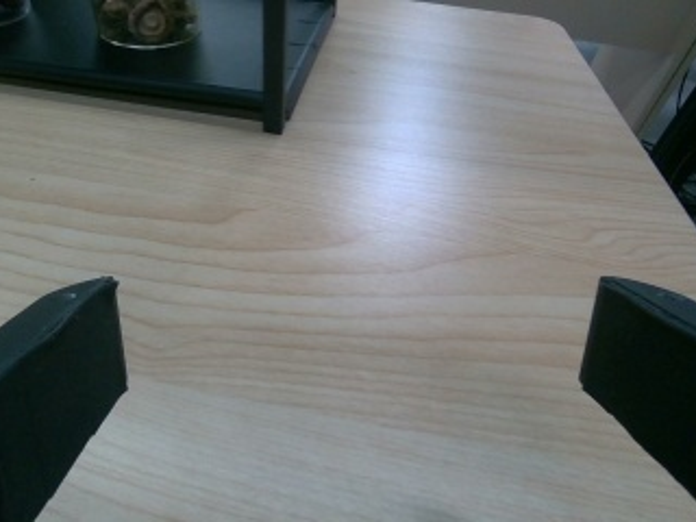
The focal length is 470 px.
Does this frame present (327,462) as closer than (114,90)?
Yes

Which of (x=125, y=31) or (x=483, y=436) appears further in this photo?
(x=125, y=31)

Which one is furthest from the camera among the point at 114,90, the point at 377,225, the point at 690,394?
the point at 114,90

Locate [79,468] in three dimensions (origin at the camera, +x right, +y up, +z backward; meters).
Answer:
(-0.068, -0.053, -0.114)

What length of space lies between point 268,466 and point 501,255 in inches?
4.85

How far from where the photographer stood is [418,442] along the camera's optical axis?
0.133 metres

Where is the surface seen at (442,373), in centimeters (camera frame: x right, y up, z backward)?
(2.9, -3.5, -15.0)

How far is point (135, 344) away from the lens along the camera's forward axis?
14.2 centimetres

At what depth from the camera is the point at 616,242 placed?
0.689 feet

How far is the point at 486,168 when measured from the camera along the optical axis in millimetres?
241

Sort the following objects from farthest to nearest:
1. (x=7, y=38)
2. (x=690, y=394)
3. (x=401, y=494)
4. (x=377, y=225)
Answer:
1. (x=7, y=38)
2. (x=377, y=225)
3. (x=401, y=494)
4. (x=690, y=394)

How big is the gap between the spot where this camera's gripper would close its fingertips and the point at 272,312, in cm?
5.3

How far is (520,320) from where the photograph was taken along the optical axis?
171 mm

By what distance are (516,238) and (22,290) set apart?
18.8cm

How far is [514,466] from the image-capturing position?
5.19 inches

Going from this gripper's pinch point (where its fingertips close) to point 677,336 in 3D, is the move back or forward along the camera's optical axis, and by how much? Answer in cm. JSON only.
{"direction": "back", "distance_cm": 3.7}

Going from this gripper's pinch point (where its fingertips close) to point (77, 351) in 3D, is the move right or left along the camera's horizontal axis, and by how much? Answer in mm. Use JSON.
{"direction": "left", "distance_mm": 42}

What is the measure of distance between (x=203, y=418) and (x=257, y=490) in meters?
0.025

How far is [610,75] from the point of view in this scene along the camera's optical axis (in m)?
1.858

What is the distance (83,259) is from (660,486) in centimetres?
19.2

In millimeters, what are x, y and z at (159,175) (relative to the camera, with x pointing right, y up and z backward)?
(-84, 38, -205)

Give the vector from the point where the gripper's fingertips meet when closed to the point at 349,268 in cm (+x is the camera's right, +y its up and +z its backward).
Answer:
(0.0, 0.4, -6.6)

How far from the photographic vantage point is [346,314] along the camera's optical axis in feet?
0.532

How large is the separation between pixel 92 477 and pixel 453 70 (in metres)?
0.315

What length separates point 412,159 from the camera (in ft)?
0.782

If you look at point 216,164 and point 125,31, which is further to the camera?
point 125,31

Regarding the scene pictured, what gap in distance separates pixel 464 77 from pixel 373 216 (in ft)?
0.567
